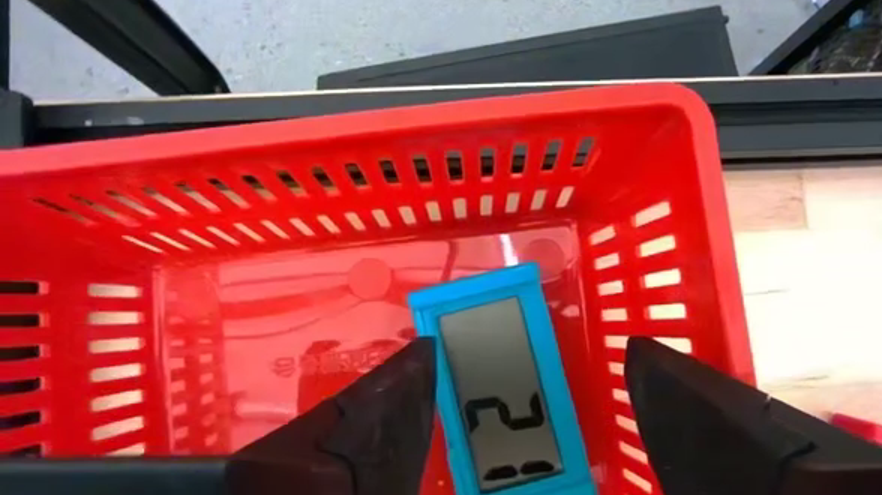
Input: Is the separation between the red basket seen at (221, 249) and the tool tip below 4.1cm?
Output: No
